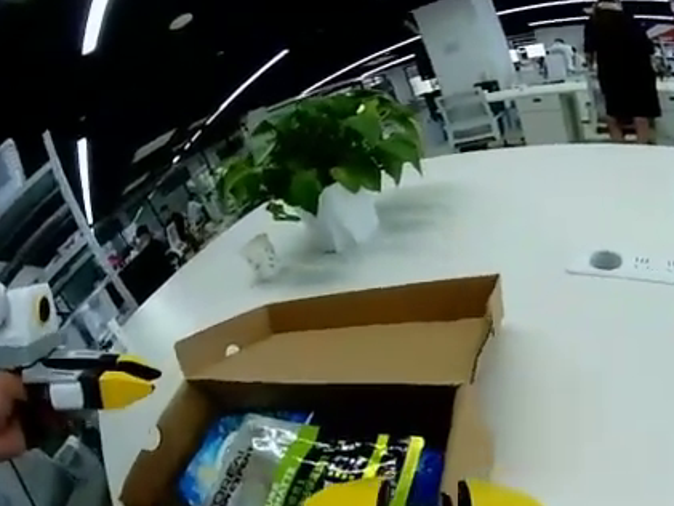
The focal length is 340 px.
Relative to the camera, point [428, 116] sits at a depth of 15.4 ft.
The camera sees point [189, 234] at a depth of 16.8 ft.
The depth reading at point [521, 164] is 2.3 ft.
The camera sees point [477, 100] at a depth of 9.1 ft.
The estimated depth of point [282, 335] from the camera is 1.4 ft.
